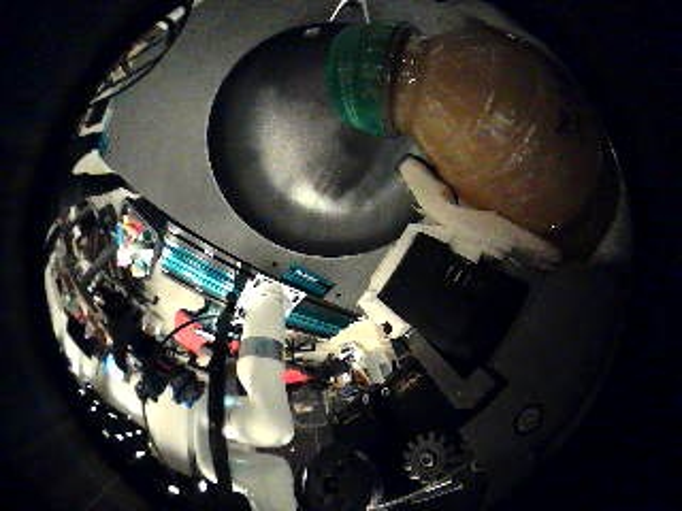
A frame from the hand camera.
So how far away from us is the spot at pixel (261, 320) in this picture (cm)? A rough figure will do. About 31 centimetres
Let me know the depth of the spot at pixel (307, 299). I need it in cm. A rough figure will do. About 43 centimetres
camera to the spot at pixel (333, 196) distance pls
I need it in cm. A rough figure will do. About 20 centimetres
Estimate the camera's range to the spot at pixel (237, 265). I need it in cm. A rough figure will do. About 33 centimetres
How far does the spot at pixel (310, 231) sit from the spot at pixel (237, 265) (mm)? About 238 millimetres
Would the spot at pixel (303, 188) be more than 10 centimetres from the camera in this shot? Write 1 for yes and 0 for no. 1
